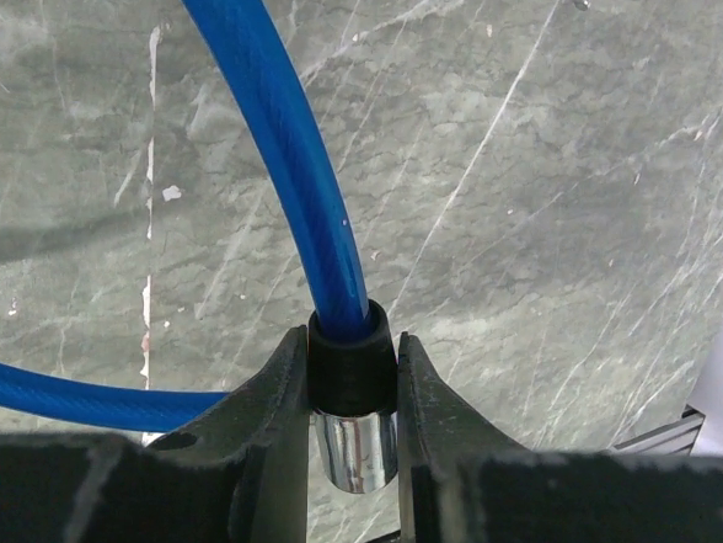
Quick one: depth of the black collar at (x=352, y=358)? Use inches. No need to be exact.
5 inches
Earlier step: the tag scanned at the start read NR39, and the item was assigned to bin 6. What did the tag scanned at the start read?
The tag scanned at the start read NR39.
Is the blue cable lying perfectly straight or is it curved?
It is curved.
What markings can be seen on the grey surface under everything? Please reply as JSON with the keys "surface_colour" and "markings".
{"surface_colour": "grey", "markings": "white and dark veins, like marble"}
what is distance of the spot at pixel (x=181, y=264) to the camera
Use inches. No need to be exact.
9 inches
Distance from camera to the spot at pixel (x=94, y=225) minus distance to the spot at pixel (x=685, y=533): what is it? Use inches. No need to be exact.
7 inches
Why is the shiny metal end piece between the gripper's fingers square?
It isn't square; the shiny metal end piece is rounded, like a cylinder.
